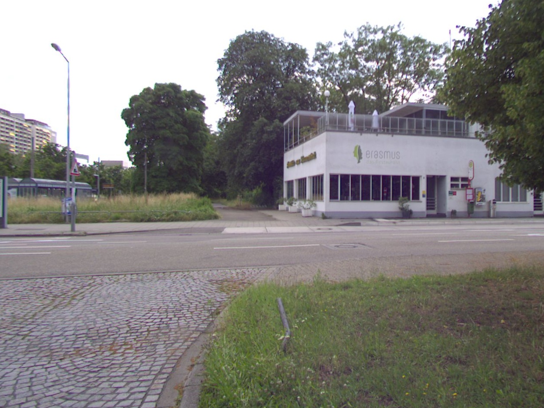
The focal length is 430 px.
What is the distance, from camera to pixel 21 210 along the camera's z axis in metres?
29.9

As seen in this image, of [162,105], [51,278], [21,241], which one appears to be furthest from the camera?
[162,105]

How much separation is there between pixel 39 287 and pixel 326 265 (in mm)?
5712

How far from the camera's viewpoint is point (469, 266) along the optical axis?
29.5 feet

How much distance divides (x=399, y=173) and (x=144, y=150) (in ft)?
174

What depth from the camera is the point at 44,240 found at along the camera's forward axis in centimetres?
1913

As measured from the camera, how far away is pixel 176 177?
70.1 metres

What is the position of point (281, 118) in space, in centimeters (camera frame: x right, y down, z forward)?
(87, -744, 3850)

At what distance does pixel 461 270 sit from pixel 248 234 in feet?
42.5

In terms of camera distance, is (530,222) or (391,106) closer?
(530,222)

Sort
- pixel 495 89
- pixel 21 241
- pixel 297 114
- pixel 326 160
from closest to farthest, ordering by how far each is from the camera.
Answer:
1. pixel 495 89
2. pixel 21 241
3. pixel 326 160
4. pixel 297 114

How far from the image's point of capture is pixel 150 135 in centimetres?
6893

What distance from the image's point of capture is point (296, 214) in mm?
30657

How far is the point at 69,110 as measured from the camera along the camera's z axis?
24004 mm

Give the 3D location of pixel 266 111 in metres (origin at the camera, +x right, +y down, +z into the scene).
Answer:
(-0.46, -8.32, 40.10)

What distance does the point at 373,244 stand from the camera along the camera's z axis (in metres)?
14.1

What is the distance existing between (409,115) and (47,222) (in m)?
23.1

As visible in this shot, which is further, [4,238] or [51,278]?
[4,238]

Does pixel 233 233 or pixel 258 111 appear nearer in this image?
pixel 233 233

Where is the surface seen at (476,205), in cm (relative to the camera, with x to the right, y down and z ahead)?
(1278, 11, 2573)

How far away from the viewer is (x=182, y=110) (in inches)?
2861

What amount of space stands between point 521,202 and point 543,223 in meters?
1.99

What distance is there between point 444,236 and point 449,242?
135 inches
